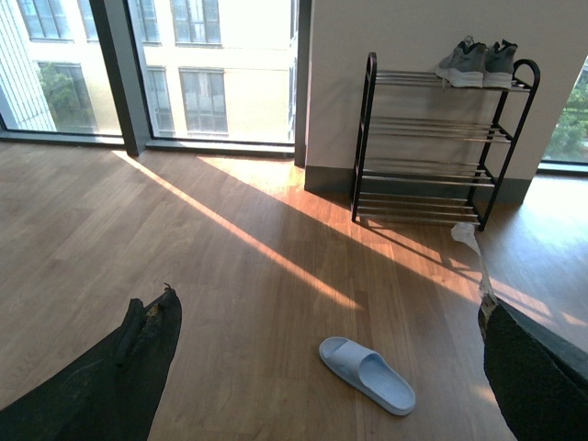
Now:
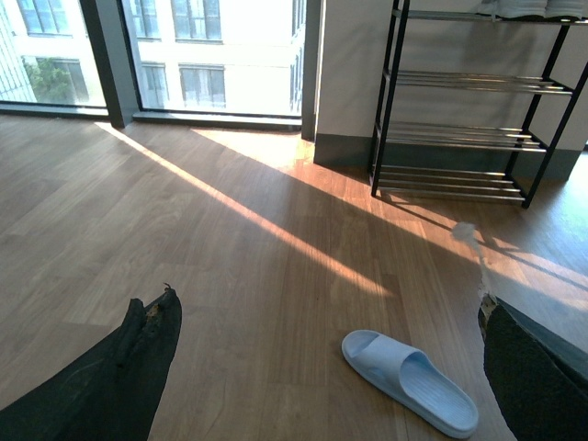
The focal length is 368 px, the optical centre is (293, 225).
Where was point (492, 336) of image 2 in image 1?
on the gripper
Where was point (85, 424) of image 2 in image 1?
on the gripper
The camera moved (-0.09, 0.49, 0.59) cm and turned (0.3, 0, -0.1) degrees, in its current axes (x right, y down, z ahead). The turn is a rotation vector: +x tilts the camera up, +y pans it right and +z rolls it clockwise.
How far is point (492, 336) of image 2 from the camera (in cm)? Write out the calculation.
In image 1: it moves with the camera, so can't triangulate
Estimated depth ≈ 9.0 cm
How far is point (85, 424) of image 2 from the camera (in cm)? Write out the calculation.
In image 1: it moves with the camera, so can't triangulate
Estimated depth ≈ 6.1 cm
